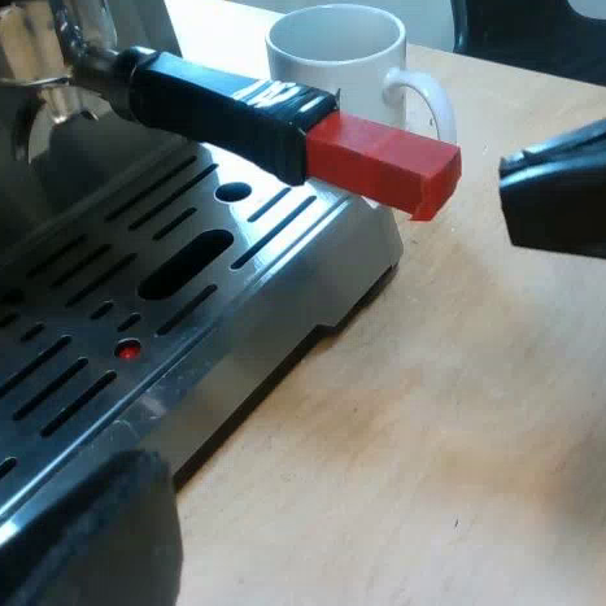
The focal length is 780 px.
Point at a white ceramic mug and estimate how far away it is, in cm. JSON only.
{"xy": [336, 47], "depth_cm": 49.5}
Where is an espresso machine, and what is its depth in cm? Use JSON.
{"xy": [149, 274], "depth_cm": 35.8}
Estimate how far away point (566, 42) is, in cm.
103.6
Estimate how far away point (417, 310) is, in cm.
42.1
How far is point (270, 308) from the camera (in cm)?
34.9
